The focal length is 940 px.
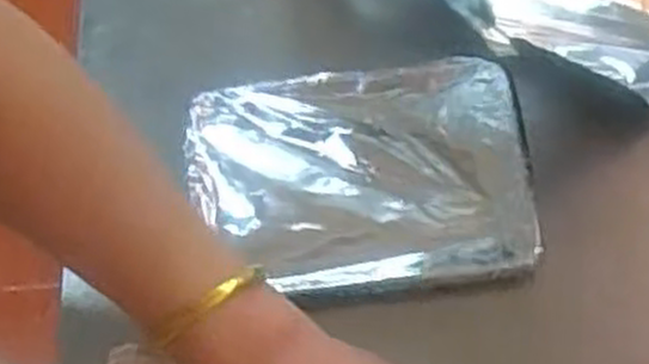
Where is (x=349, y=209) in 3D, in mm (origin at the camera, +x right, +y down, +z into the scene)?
(18, 20, 671)

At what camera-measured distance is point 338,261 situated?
2.124 ft

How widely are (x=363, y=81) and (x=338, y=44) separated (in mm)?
104

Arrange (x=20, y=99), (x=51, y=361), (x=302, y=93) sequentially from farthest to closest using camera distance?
1. (x=51, y=361)
2. (x=302, y=93)
3. (x=20, y=99)

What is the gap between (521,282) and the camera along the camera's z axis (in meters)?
0.63

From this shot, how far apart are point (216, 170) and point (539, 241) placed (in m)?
0.24

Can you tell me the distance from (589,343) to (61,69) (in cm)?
38.0

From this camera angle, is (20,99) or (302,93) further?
(302,93)

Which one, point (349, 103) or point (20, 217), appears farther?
point (349, 103)

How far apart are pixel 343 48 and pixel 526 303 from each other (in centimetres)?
28.0

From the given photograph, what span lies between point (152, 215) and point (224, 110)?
0.936 feet

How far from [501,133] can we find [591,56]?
0.10 metres

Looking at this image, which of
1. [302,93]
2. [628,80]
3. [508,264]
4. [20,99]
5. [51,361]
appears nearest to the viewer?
[20,99]

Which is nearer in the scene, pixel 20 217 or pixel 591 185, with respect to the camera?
pixel 20 217

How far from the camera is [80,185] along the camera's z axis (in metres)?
0.41

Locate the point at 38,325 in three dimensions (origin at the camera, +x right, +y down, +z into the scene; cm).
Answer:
(-27.4, 13.7, 91.9)

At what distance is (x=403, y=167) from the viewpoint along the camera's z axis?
67.9 cm

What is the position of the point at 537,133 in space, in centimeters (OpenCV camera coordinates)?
(15.0, -3.5, 65.5)

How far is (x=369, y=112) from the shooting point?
0.69 metres

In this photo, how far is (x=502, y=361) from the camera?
0.62m

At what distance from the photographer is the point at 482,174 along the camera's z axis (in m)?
0.66

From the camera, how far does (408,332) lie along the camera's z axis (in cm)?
63.4

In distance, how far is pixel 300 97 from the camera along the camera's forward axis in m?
0.70
